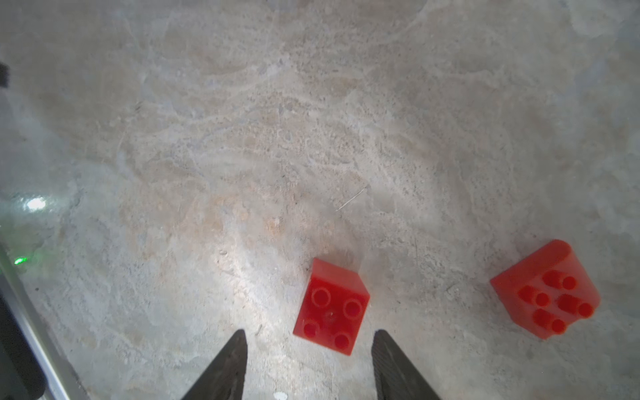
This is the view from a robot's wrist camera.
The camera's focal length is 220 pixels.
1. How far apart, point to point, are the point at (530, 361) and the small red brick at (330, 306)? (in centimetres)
14.5 centimetres
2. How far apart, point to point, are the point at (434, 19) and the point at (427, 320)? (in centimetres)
18.2 centimetres
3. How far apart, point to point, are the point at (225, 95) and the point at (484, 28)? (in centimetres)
17.1 centimetres
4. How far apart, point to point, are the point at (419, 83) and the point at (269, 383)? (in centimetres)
21.5 centimetres
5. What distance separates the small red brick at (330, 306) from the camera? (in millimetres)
117 millimetres
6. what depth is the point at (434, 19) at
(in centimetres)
14.3 centimetres
